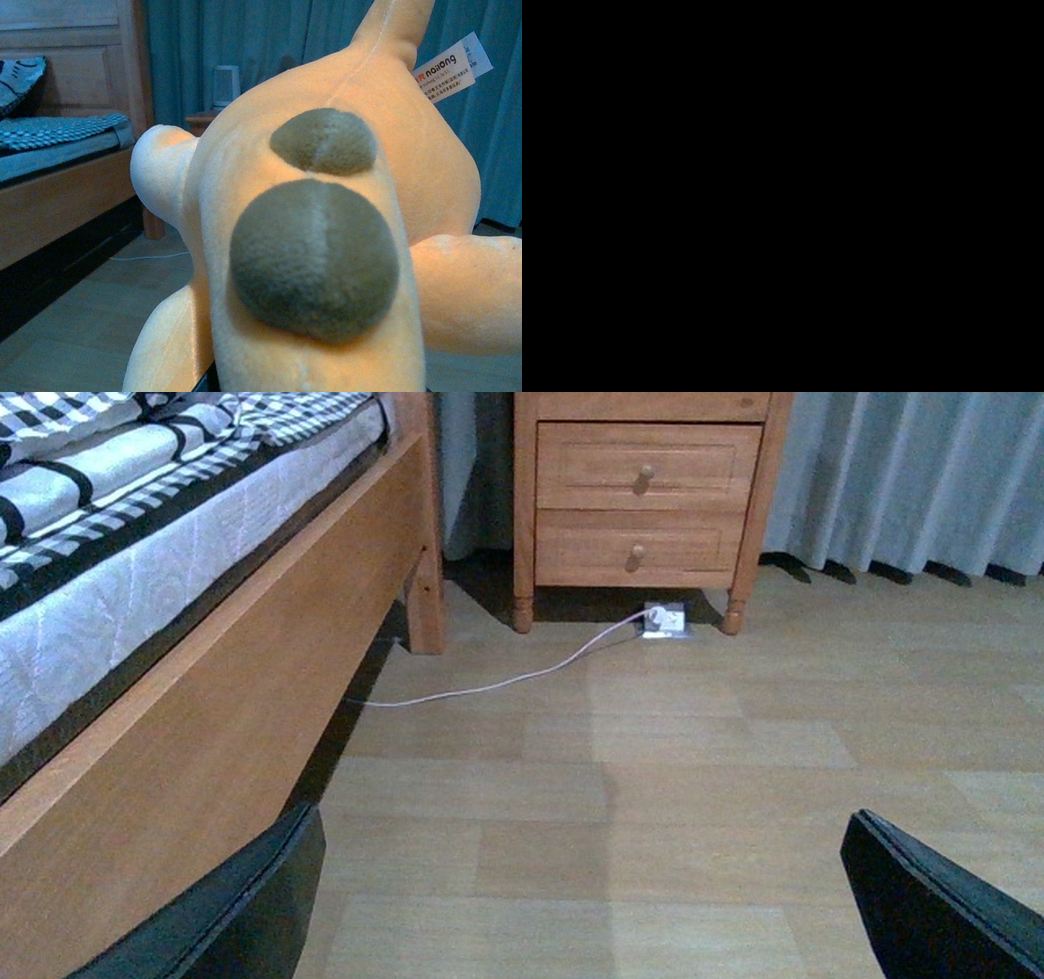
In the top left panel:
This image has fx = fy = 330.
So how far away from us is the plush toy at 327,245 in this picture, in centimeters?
4.9 centimeters
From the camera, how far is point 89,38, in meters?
1.017 meters
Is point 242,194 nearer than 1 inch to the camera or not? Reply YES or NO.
NO
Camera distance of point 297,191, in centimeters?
5.6 centimeters
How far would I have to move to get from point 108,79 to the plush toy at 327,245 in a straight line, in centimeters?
119.8 centimeters
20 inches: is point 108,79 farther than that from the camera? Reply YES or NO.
YES
